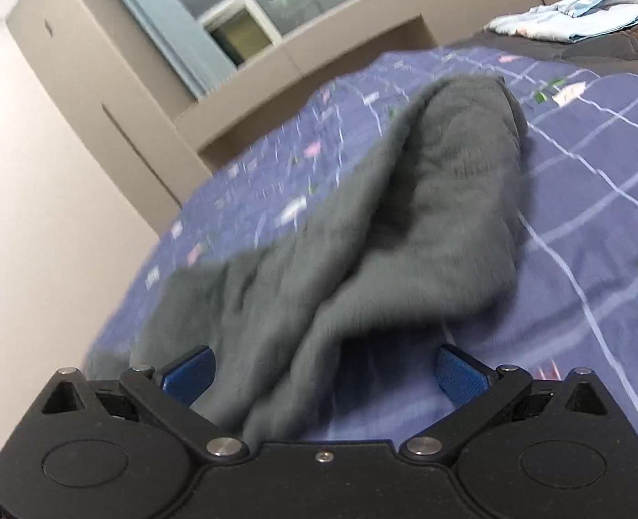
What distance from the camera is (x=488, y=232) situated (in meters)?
0.14

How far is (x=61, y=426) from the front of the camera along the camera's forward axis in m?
0.05

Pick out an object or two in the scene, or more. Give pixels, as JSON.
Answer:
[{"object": "wall", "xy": [25, 170]}]

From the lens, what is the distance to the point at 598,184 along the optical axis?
0.506 feet

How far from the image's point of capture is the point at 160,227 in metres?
1.92

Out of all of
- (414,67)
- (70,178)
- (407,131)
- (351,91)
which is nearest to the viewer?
(407,131)

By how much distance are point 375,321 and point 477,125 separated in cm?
13.2

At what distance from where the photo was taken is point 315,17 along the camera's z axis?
6.196ft

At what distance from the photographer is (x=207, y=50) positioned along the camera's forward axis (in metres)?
1.73

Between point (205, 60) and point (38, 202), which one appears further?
point (205, 60)

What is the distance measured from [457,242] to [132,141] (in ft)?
6.41

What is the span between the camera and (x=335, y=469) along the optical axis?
0.05m

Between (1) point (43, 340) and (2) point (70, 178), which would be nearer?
(1) point (43, 340)

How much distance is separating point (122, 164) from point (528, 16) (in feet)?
6.68

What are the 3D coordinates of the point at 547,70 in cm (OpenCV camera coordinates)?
(27.2, -22.9, 29.5)

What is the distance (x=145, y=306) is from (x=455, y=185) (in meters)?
0.52

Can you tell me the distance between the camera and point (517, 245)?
0.17 m

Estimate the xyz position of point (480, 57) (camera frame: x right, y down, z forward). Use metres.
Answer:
(0.272, -0.345, 0.458)
